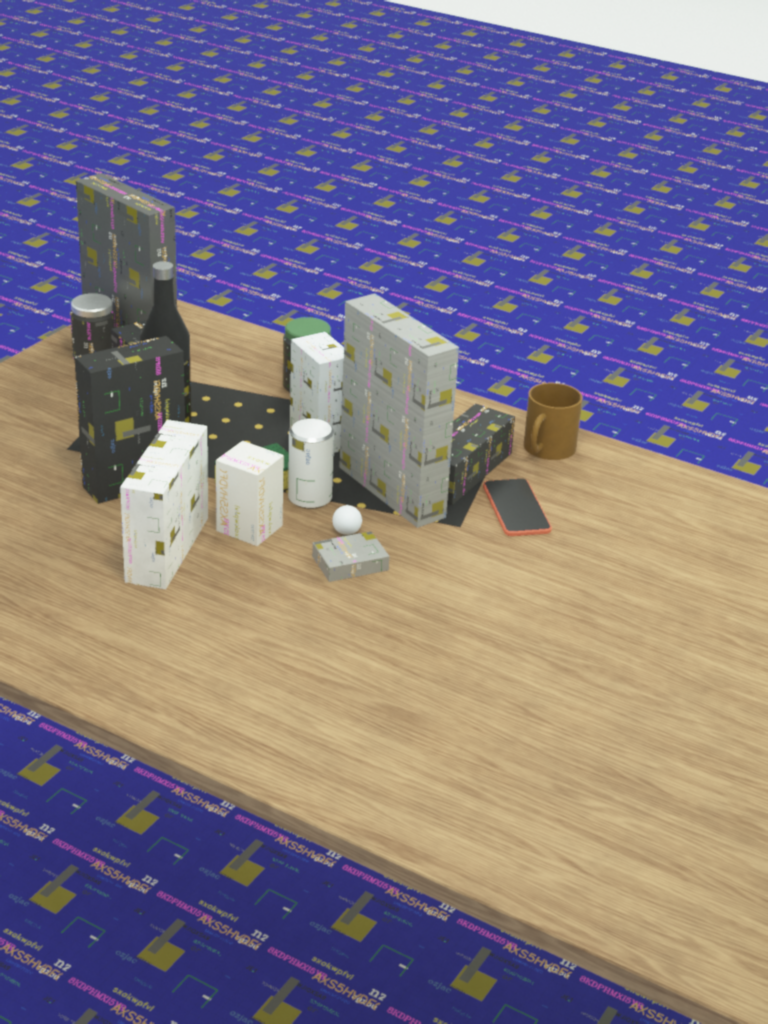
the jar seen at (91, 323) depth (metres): 2.84
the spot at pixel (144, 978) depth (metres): 2.71
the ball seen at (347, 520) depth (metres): 2.45
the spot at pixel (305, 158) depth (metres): 5.82
